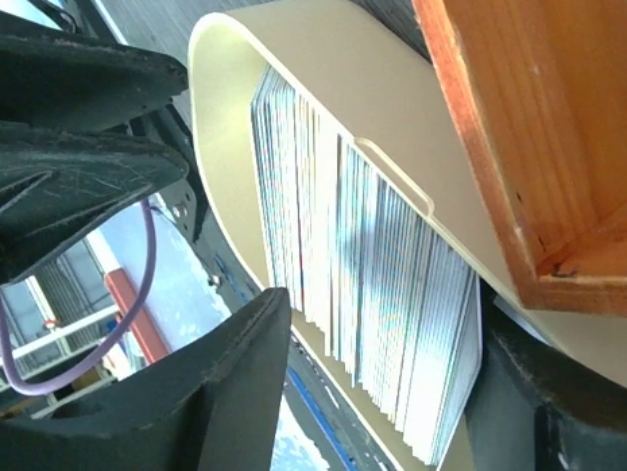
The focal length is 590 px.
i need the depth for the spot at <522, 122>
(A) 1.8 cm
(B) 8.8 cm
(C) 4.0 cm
B

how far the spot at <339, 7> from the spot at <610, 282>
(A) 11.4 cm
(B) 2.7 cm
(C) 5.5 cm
A

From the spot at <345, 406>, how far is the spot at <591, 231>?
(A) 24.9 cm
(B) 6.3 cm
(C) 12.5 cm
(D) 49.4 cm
A

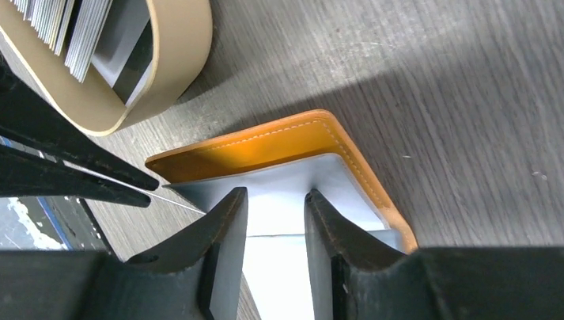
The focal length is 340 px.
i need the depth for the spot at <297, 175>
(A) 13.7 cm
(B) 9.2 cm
A

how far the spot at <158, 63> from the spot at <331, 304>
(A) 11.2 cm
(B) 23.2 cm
A

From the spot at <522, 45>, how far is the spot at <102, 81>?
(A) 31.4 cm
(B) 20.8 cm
B

